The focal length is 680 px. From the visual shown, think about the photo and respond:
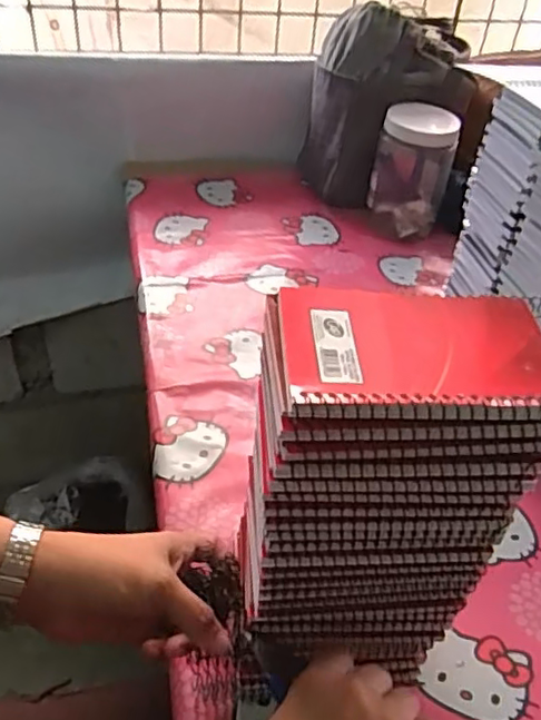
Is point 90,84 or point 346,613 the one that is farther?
point 90,84

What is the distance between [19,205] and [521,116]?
0.731 metres

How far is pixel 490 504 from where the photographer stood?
0.335 meters

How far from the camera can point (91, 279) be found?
111.3 cm

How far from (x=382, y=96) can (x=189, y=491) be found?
23.61 inches

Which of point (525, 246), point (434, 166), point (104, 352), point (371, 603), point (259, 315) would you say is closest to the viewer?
point (371, 603)

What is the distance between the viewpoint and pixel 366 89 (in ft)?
3.000

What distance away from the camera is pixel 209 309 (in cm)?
80.4

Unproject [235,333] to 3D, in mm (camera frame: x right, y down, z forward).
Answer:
(-39, -27, 763)

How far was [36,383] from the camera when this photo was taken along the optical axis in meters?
1.229

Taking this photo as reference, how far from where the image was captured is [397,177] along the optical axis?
0.928 meters

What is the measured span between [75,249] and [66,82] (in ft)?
0.777

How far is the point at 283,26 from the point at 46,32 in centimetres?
56.8

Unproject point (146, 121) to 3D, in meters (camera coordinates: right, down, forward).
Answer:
(-0.180, -0.344, 1.030)

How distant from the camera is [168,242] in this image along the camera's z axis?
0.907 metres

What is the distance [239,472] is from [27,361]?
695 mm

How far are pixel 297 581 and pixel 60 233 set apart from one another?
2.725ft

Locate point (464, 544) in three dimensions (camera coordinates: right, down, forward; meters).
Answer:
(0.106, 0.102, 0.358)

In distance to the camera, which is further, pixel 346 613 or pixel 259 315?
pixel 259 315

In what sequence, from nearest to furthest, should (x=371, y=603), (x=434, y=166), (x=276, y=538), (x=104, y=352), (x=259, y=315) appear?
(x=276, y=538) → (x=371, y=603) → (x=259, y=315) → (x=434, y=166) → (x=104, y=352)

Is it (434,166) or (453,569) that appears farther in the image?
(434,166)

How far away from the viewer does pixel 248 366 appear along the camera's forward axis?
28.68 inches

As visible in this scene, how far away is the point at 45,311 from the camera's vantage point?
111.1 centimetres
